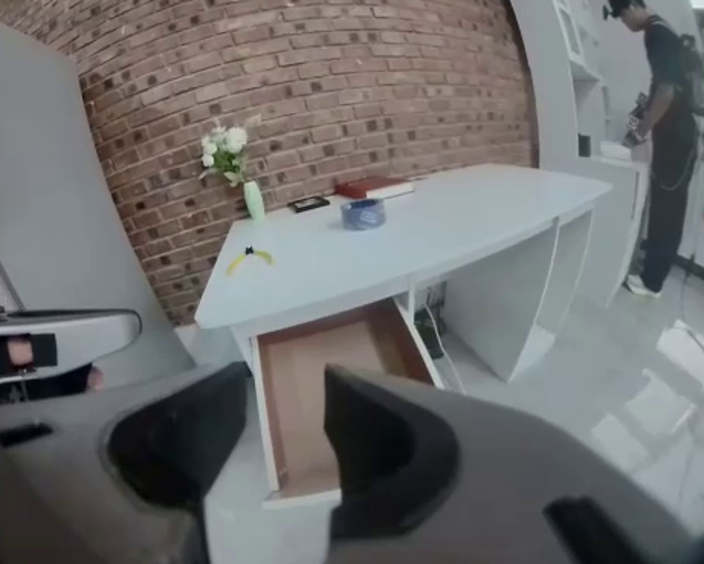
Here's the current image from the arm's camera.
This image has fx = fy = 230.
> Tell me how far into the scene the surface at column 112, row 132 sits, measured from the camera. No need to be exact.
Approximately 15 inches.
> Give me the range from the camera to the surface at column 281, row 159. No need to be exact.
Approximately 27 inches.
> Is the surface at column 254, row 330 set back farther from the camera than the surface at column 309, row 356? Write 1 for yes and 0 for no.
0
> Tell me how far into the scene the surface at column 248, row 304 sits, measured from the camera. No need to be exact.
Approximately 11 inches.
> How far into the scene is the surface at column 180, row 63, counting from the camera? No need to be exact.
Approximately 16 inches.
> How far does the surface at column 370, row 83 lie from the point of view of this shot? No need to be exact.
Approximately 27 inches.
